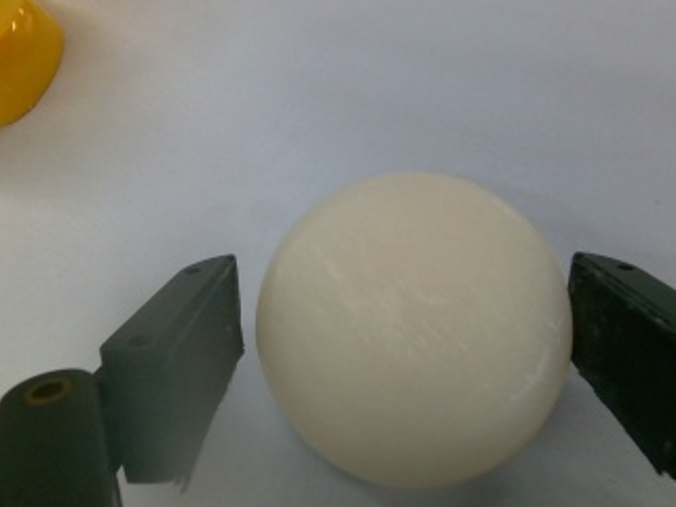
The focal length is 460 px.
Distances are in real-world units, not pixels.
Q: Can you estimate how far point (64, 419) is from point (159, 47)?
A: 153 millimeters
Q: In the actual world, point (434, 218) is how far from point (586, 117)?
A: 87 millimeters
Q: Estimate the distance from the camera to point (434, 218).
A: 87 millimeters
